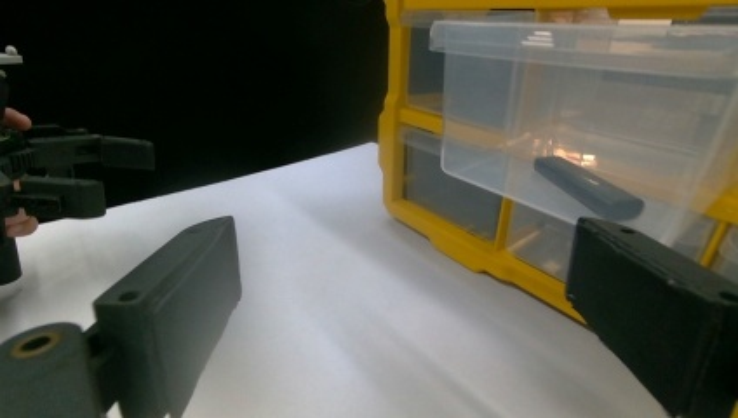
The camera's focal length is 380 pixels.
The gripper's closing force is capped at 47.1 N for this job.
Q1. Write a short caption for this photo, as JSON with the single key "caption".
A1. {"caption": "A robot gripper facing a yellow storage organizer on a white table"}

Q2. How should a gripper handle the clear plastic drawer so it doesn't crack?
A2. Grip its edge gently

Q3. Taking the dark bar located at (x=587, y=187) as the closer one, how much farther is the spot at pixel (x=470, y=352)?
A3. approx. 8.9 cm

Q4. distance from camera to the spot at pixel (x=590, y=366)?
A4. approx. 23.7 cm

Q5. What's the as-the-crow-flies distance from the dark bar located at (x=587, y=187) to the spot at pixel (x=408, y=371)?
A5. approx. 15.2 cm

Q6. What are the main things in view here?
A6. There are dark gripper fingers, a yellow-framed cabinet with clear drawers, a dark oblong object, a white surface and another gripper at the left.

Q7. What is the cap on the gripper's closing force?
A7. The closing force is capped at 47.1 N.

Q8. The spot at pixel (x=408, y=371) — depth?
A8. approx. 23.8 cm

